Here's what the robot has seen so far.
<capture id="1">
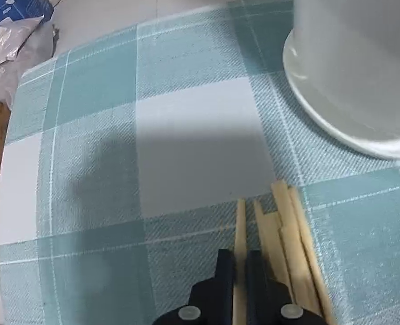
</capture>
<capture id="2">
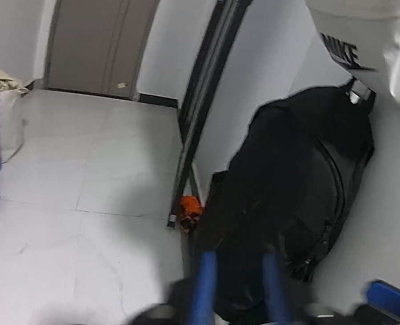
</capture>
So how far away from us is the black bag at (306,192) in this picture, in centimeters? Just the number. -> 33.3
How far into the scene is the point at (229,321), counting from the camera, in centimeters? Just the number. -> 45.9
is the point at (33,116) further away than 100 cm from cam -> Yes.
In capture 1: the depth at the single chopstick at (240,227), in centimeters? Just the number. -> 12.5
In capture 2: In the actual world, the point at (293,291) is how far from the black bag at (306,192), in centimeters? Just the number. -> 26.7
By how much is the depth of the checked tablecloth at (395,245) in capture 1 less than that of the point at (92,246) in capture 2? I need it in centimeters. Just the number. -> 80.2
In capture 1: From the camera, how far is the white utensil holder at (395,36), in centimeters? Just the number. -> 6.1
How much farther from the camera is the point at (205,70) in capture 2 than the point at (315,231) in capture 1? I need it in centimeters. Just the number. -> 172.3
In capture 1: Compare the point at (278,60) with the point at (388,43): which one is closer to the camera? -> point at (388,43)
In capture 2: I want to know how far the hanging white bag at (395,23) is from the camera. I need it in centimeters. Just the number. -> 18.4
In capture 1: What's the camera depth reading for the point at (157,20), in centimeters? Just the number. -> 19.5
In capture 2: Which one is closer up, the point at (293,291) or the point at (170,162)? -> point at (293,291)
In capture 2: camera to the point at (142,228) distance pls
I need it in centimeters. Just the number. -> 105.6
